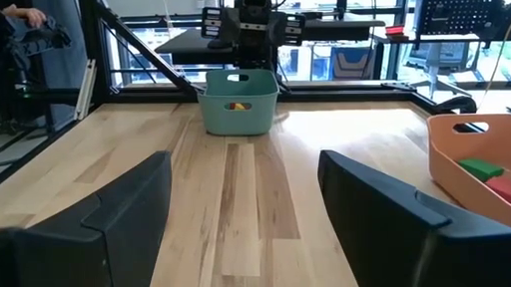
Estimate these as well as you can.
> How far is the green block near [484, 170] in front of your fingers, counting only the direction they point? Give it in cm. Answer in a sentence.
The remaining forward travel before the fingers are even with the green block near [484, 170] is 25.0 centimeters.
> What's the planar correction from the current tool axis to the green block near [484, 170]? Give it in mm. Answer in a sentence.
Aligning the claw with the green block near [484, 170] in the end effector's frame takes 317 millimeters right and 156 millimeters down.
